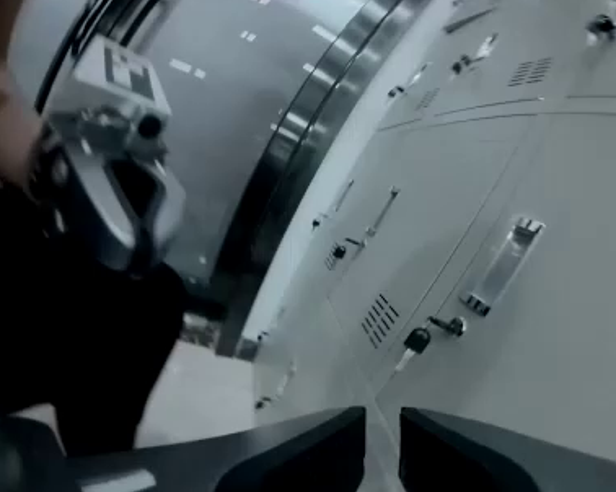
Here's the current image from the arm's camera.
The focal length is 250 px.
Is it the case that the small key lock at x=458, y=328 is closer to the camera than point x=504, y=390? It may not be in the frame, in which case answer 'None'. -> No
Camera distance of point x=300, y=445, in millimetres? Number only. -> 58
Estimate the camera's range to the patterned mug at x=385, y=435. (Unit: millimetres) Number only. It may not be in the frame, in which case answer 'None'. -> None
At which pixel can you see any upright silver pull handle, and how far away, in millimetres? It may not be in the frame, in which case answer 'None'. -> x=504, y=263, 198 millimeters
